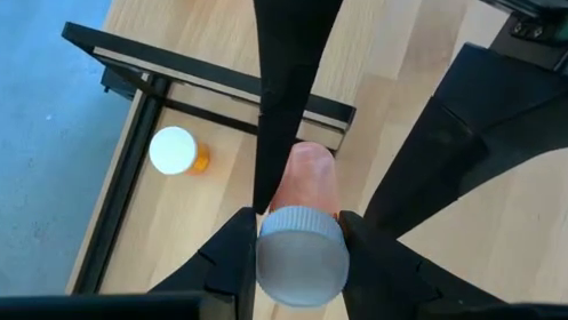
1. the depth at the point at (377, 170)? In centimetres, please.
approx. 39.9 cm
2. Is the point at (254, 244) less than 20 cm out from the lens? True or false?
true
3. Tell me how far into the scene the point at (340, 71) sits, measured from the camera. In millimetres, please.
approx. 267 mm
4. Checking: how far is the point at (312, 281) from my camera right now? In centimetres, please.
approx. 8.9 cm
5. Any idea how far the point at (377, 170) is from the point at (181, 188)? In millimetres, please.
approx. 214 mm
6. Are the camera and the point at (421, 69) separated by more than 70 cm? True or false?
false
